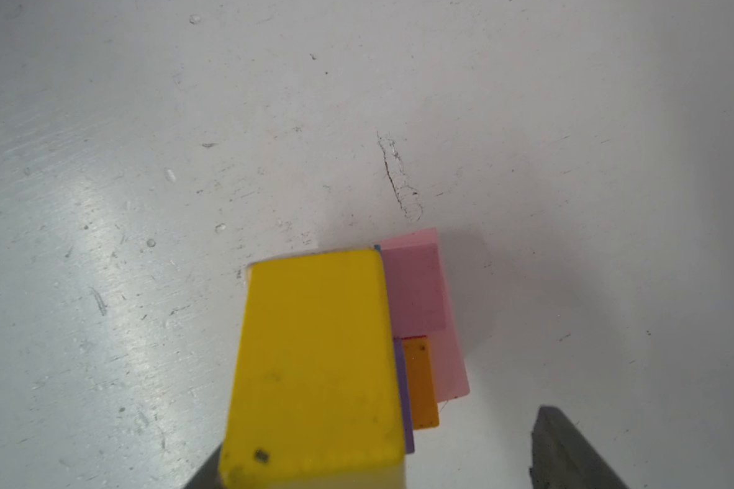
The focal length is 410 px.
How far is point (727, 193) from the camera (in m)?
0.19
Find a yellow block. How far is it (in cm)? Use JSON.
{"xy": [312, 463], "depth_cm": 7.2}
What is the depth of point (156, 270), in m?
0.18
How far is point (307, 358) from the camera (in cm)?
8.4
